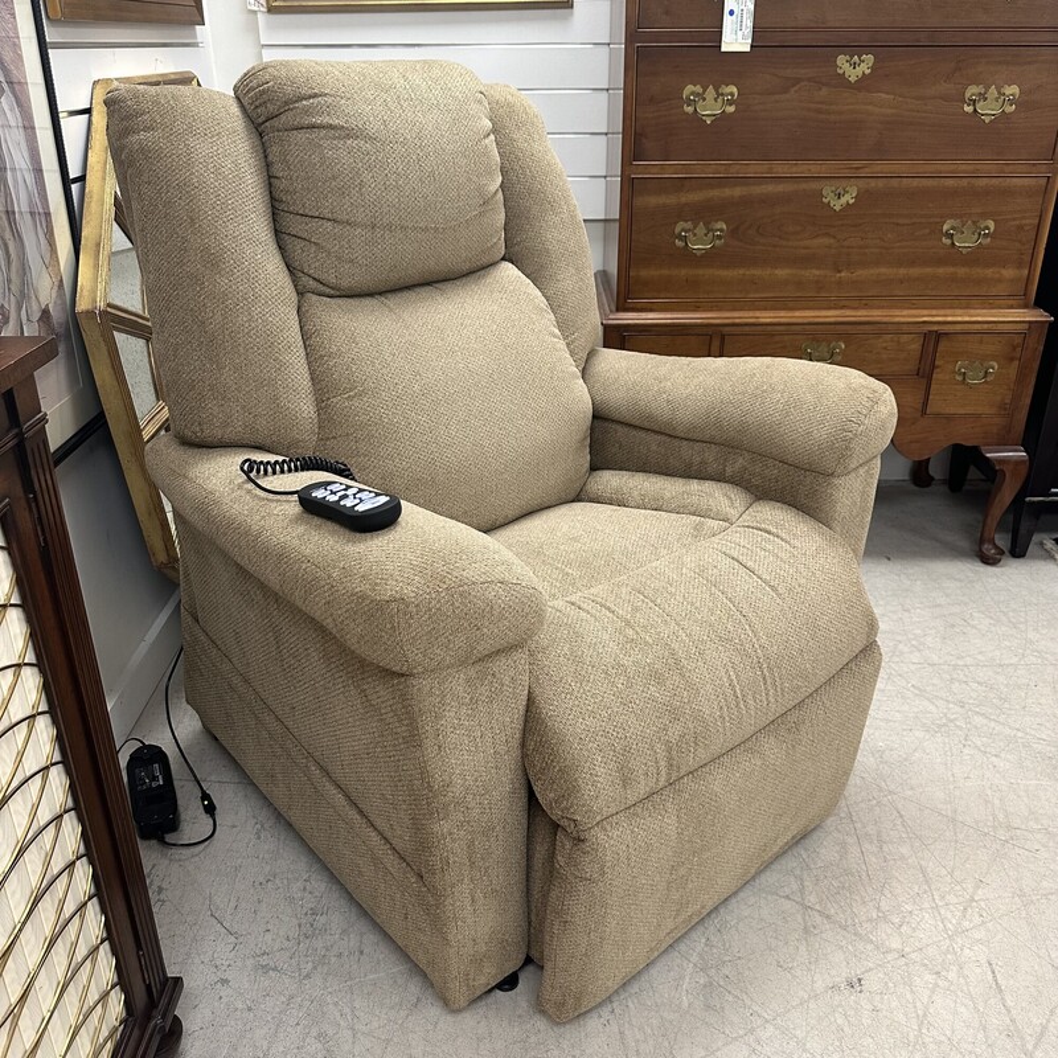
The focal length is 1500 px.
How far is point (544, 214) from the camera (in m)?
2.55
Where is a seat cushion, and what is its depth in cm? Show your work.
Location: (673, 632)
Edge pixels: (525, 751), (813, 521)
Span in the image = sqrt((813 - 525)^2 + (751 - 521)^2) = 369 px
Physical span: about 50.9 cm
Depth = focal length * physical span / span in the image = 1500 * 50.9 / 369 = 206.9 cm
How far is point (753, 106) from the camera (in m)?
2.84
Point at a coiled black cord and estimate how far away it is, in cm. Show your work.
Location: (291, 468)
Edge pixels: (244, 472), (348, 467)
Span in the image = sqrt((348 - 244)^2 + (472 - 467)^2) = 104 px
Physical span: about 14.6 cm
Depth = focal length * physical span / span in the image = 1500 * 14.6 / 104 = 210.6 cm
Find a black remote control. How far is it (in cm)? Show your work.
Location: (351, 505)
Edge pixels: (298, 493), (400, 516)
Span in the image = sqrt((400 - 298)^2 + (516 - 493)^2) = 105 px
Physical span: about 13.1 cm
Depth = focal length * physical span / span in the image = 1500 * 13.1 / 105 = 187.1 cm
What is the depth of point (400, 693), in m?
1.86
